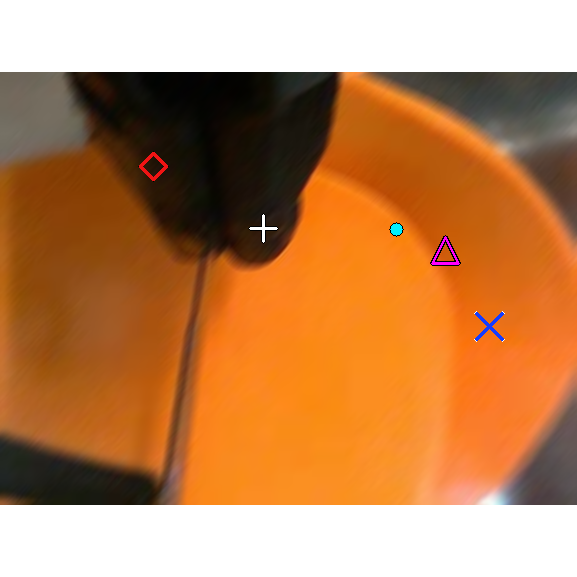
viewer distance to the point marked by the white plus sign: 7.8 centimeters
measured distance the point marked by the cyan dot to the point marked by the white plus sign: 12.4 centimeters
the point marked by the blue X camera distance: 20.3 centimeters
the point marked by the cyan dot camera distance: 19.1 centimeters
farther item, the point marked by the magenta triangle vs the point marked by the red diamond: The point marked by the magenta triangle
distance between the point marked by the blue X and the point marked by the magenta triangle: 3.9 centimeters
